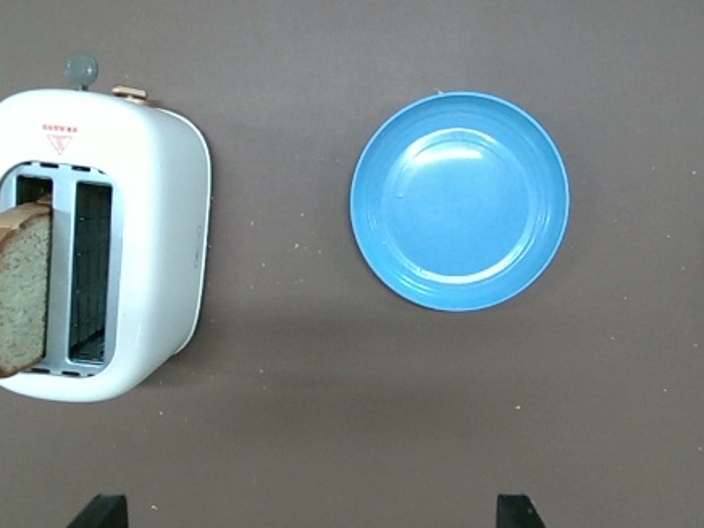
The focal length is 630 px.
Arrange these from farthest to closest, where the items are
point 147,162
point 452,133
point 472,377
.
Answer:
1. point 472,377
2. point 452,133
3. point 147,162

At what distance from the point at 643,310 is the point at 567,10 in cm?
29.3

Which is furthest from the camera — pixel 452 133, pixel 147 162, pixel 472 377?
pixel 472 377

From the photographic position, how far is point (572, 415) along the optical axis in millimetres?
619

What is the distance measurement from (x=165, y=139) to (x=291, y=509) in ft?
1.28

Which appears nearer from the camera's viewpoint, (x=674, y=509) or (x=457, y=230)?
(x=457, y=230)

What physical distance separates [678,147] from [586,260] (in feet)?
0.44

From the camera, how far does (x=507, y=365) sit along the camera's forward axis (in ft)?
2.01

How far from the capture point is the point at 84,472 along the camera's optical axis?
626mm

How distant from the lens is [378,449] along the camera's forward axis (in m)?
0.62

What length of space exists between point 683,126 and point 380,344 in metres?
0.35

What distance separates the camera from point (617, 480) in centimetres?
62.9

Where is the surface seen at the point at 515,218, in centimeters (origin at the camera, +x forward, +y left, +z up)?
(58.4, -15.3, 4.2)

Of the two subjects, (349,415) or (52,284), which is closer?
(52,284)

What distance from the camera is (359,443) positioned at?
0.62 m

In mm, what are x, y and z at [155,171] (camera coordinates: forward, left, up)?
(436, 136, 64)

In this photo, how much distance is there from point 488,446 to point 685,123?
1.190 ft

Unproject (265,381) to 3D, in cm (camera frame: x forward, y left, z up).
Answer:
(61.4, 8.5, -11.6)

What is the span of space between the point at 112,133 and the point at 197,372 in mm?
271

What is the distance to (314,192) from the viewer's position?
0.59 meters

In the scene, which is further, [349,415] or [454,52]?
[349,415]

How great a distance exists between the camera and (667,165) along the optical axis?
1.927 feet

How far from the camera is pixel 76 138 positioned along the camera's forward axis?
423mm
